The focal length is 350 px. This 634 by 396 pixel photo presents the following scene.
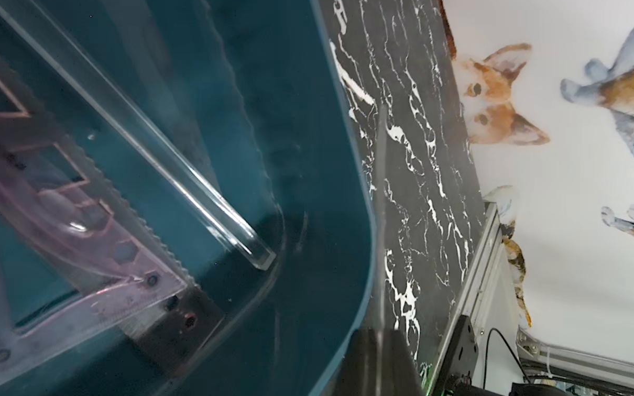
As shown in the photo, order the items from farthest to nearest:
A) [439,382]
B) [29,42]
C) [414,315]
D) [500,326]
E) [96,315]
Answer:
[500,326] → [439,382] → [414,315] → [96,315] → [29,42]

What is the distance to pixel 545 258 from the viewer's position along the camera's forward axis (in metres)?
0.568

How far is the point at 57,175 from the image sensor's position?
0.149 metres

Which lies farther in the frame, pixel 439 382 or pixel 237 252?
pixel 439 382

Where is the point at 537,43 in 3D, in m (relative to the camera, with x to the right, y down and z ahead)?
(0.286, -0.188, 0.395)

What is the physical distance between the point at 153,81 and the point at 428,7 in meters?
0.335

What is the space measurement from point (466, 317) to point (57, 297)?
42.4 centimetres

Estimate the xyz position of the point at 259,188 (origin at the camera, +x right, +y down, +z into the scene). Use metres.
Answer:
(-0.031, -0.006, 0.213)

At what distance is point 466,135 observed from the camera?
1.527ft

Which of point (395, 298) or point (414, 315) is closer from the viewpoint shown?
point (395, 298)

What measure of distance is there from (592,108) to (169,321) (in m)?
0.503

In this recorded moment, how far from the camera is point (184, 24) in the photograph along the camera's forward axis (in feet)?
0.585

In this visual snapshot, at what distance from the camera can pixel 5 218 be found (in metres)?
0.140

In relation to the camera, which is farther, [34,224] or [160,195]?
[160,195]

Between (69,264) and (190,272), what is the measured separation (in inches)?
1.87

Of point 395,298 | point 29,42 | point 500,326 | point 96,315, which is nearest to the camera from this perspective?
point 29,42

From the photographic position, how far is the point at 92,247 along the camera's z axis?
0.158 metres

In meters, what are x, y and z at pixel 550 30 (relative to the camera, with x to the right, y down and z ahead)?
(0.293, -0.197, 0.377)

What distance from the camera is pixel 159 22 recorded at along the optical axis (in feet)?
0.558

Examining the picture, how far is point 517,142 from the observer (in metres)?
0.486

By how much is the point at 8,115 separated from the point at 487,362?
1.865 feet

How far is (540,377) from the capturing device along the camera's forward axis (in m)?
0.618

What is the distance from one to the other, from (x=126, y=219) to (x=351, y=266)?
104mm
